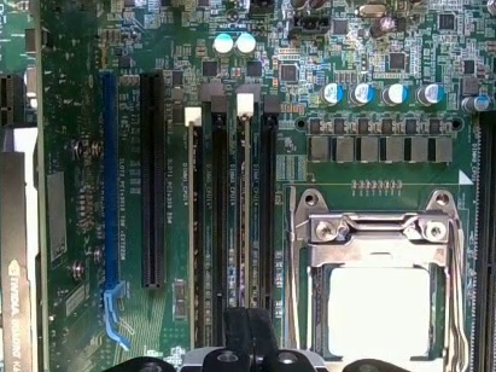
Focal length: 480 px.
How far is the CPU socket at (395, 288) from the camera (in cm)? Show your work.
Physical size: about 6.6 cm
Edges: (308, 287), (462, 289)
Apparent size = sqrt((462 - 308)^2 + (289 - 287)^2) = 154 px
Distance from the camera = focal length * physical size / apparent size = 480 * 6.6 / 154 = 20.6 cm
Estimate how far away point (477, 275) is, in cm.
20.5
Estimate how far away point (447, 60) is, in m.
0.201
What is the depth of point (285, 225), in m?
0.204
